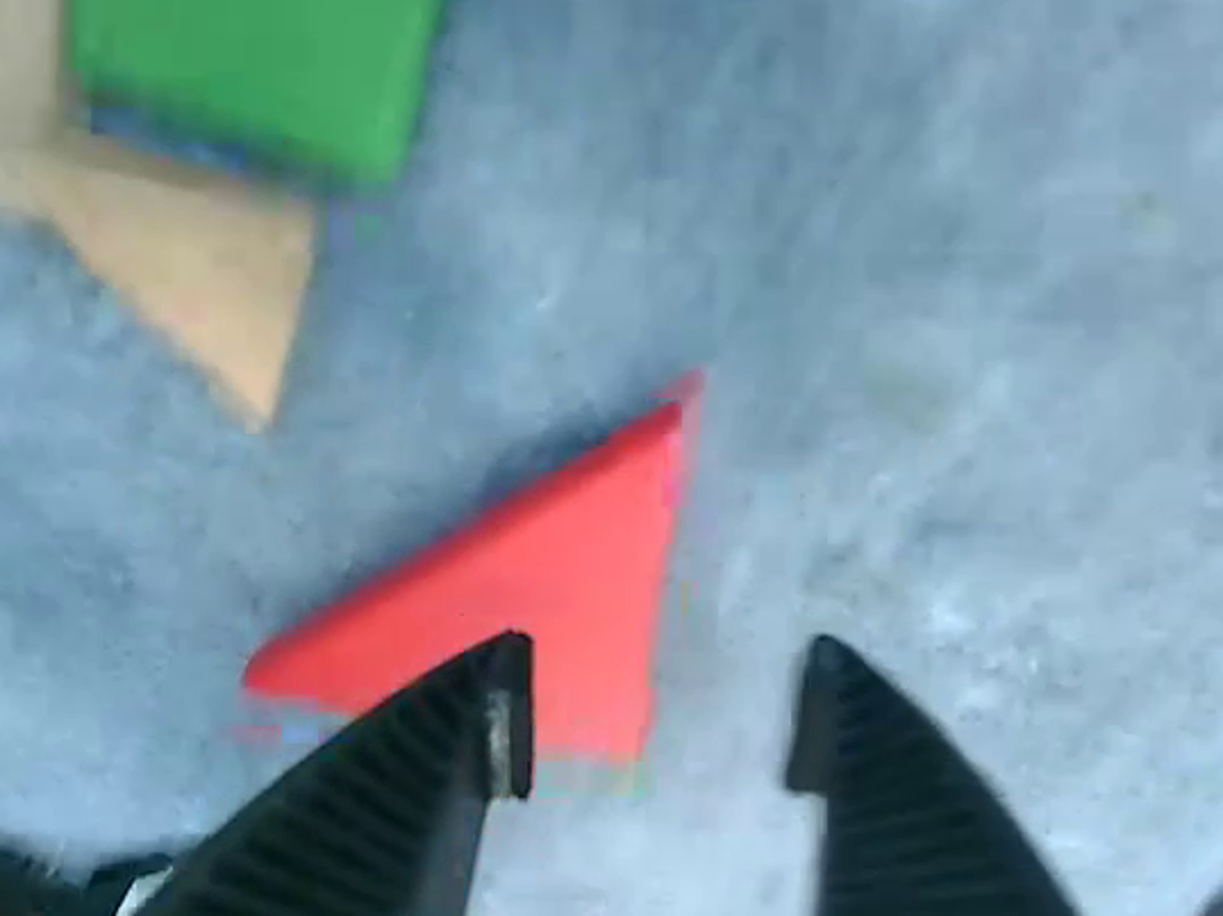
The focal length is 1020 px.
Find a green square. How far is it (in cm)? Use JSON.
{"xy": [267, 37], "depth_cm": 10.6}
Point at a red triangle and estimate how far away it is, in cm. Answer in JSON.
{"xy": [560, 567], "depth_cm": 15.0}
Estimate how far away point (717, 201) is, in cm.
11.6
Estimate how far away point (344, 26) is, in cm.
10.5
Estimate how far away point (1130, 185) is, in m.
0.109
